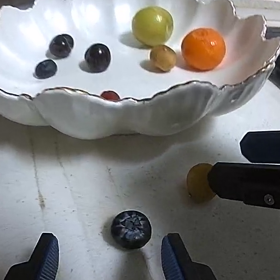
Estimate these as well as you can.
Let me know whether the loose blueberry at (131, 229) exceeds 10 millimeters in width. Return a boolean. true
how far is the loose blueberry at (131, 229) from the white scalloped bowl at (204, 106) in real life ~78 millimeters
